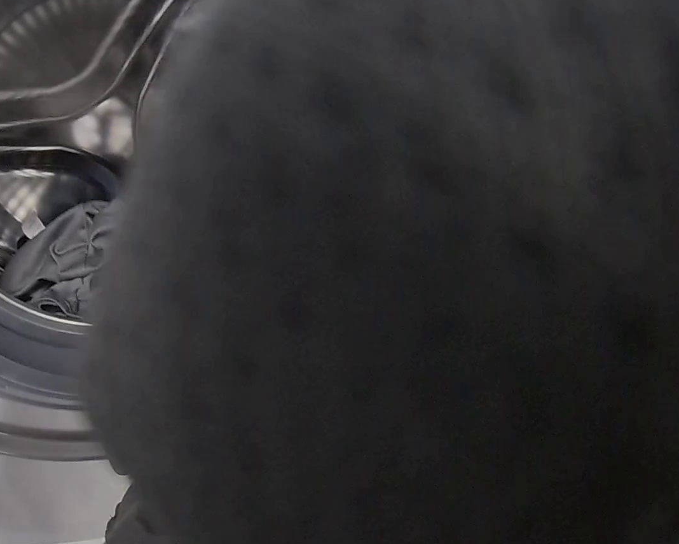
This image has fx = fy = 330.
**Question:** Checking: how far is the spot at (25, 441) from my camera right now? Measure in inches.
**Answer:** 6.6 inches

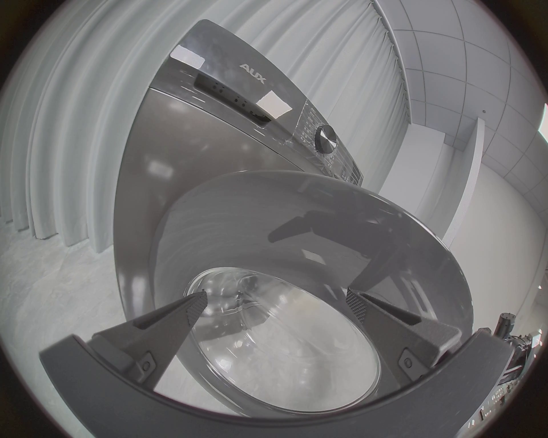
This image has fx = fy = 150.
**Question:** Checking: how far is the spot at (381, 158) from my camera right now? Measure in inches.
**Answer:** 63.9 inches

